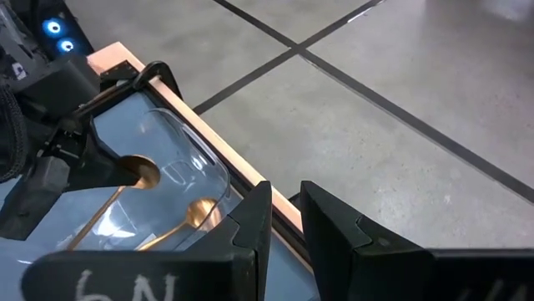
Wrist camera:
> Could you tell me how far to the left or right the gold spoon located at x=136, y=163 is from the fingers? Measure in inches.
The arm's lateral step to align the jaws with the gold spoon located at x=136, y=163 is 5.7 in to the left.
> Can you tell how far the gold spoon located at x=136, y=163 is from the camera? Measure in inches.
The distance between the lens and the gold spoon located at x=136, y=163 is 11.1 in.
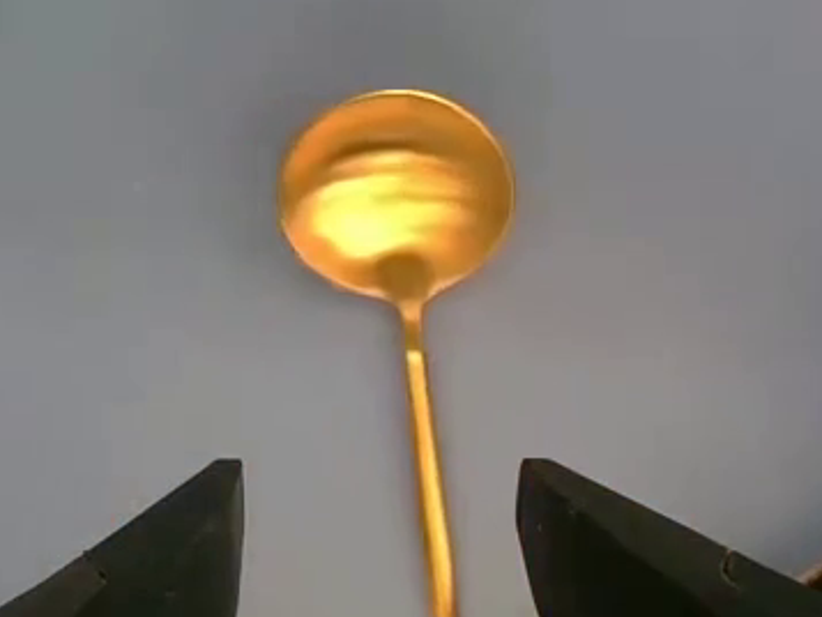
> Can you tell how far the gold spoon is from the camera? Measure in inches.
The distance between the lens and the gold spoon is 5.9 in.
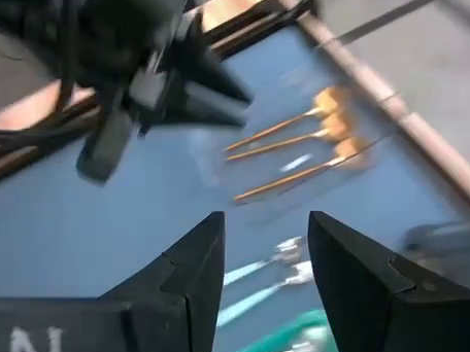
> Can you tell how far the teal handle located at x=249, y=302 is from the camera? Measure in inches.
The distance between the lens and the teal handle located at x=249, y=302 is 17.0 in.
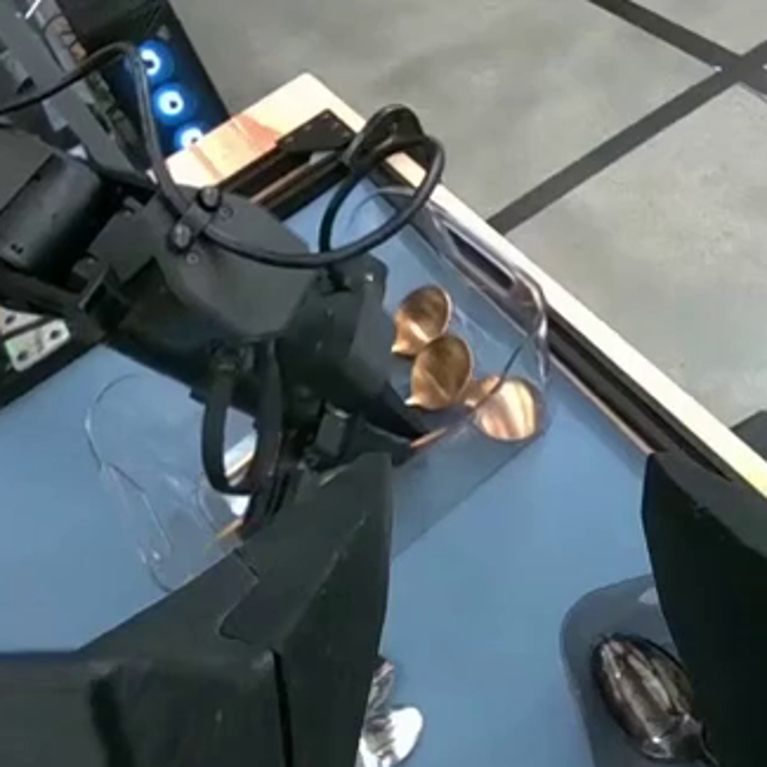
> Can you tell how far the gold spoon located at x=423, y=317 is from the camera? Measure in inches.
The distance between the lens and the gold spoon located at x=423, y=317 is 21.0 in.
